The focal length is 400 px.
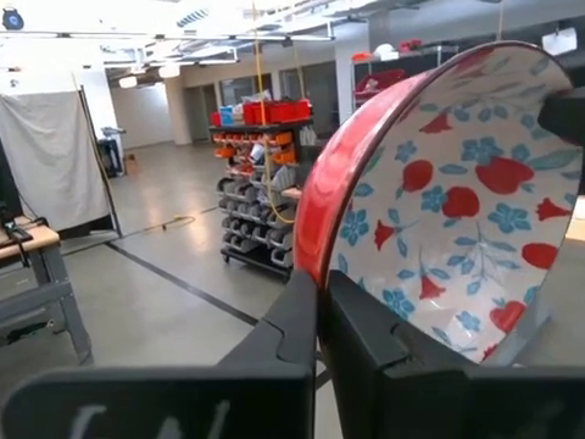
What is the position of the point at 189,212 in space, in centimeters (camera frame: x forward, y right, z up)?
(522.2, -137.0, 8.8)

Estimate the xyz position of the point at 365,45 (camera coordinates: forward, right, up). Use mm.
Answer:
(5714, 1043, 2505)

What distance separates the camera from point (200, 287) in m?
3.274

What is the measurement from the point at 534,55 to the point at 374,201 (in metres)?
0.069

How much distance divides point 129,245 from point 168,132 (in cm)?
251.0

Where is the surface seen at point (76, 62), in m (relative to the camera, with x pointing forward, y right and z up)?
(5.169, -2.876, 2.081)

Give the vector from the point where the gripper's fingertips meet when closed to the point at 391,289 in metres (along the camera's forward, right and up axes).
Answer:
(0.051, 0.032, -0.008)

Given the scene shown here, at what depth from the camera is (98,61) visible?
17.583ft

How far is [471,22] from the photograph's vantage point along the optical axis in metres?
4.728

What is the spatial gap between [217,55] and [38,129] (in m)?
2.863

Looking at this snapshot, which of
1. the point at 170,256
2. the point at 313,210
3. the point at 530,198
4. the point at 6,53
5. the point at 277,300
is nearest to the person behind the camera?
the point at 277,300

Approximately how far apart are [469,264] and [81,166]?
5.039 meters

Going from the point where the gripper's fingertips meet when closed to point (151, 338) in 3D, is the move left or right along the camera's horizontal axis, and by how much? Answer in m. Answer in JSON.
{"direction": "left", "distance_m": 0.947}

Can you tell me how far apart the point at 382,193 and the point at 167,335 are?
2729 mm

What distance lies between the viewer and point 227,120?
121.67 inches

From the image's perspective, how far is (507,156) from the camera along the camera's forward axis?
160 mm

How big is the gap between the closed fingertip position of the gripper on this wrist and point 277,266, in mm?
3165

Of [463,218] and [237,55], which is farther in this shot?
[237,55]

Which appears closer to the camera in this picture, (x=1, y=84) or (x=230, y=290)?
(x=230, y=290)

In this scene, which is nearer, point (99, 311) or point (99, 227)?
point (99, 311)

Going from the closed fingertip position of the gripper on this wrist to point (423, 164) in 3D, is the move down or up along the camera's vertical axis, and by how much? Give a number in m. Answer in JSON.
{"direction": "up", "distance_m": 0.042}

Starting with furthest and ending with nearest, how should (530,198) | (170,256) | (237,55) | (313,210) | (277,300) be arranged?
1. (237,55)
2. (170,256)
3. (530,198)
4. (313,210)
5. (277,300)

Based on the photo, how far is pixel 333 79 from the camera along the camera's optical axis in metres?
6.027

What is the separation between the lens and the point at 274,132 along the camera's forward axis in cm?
273.0

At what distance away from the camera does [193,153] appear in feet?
21.943

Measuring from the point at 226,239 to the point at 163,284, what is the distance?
668 millimetres

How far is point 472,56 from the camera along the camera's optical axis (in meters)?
0.115
